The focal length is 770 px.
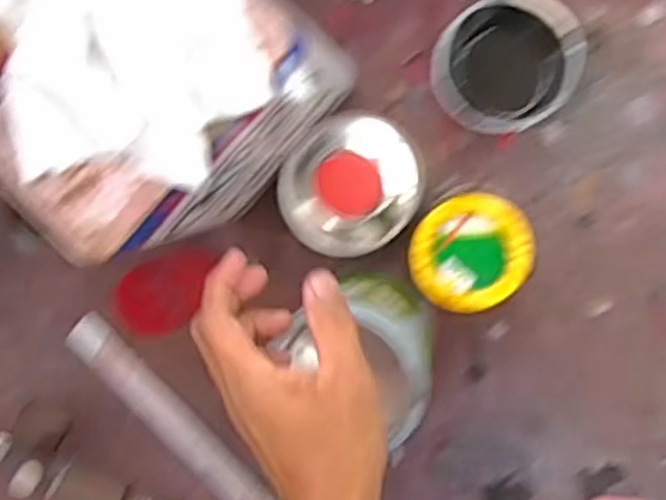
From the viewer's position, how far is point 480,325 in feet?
2.071

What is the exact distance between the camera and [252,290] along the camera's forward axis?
46.1 centimetres

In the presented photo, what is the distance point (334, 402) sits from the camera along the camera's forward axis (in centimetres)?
40.8

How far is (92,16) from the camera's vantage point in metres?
0.384

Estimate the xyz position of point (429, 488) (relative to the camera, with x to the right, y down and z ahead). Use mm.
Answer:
(81, 195, 652)

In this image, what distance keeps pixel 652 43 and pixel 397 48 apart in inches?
7.86

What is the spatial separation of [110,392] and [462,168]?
36.2cm

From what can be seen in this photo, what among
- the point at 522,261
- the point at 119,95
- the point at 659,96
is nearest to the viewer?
the point at 119,95

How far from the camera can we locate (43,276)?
2.257 ft

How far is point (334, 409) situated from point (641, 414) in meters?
0.326

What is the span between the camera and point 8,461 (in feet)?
2.141

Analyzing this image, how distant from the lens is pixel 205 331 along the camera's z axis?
0.416 metres

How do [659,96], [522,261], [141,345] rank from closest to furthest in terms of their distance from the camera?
[522,261], [659,96], [141,345]

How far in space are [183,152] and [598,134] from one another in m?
0.358

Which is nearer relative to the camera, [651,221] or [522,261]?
[522,261]

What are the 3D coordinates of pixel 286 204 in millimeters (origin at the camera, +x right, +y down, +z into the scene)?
(-35, -36, 584)

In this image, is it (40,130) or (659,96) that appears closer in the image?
(40,130)

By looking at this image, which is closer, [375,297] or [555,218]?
[375,297]

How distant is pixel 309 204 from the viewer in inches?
23.20

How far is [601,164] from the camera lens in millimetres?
598

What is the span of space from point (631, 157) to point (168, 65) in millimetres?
385

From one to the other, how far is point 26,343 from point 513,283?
451mm

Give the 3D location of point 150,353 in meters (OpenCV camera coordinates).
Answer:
(-0.160, 0.089, 0.688)
